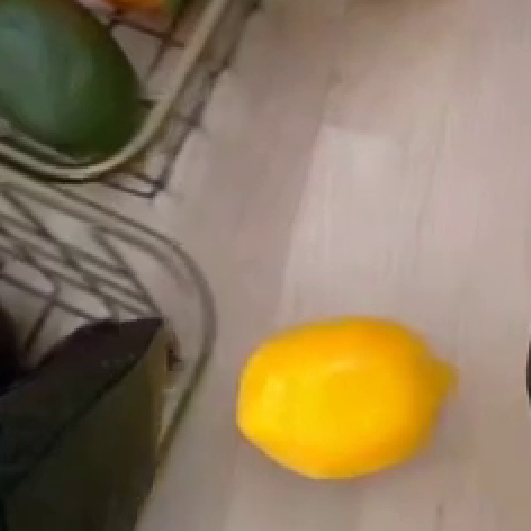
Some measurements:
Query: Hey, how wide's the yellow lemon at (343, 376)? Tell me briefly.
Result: The physical width of the yellow lemon at (343, 376) comes out to 64 mm.
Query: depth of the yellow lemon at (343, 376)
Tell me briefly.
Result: From where the picture was taken, the yellow lemon at (343, 376) is about 224 mm away.
